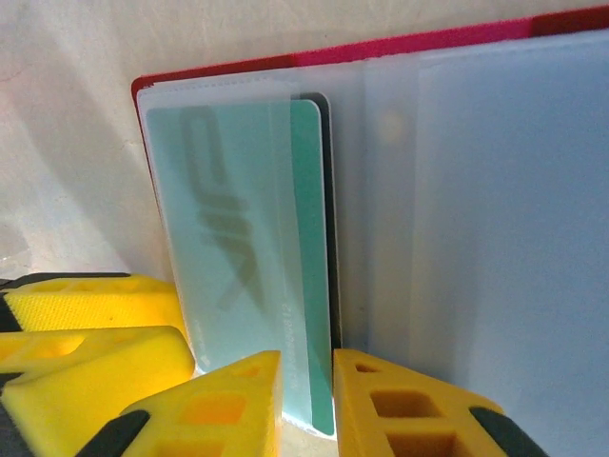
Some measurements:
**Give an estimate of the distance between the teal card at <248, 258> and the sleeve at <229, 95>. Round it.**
4 cm

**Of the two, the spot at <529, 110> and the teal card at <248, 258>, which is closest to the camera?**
the spot at <529, 110>

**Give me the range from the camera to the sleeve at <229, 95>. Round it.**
8 cm

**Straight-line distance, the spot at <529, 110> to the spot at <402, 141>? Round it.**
2 cm

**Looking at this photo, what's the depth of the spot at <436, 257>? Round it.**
8 cm

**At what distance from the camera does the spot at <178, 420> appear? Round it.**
6 cm

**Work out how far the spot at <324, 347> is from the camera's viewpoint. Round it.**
9 cm

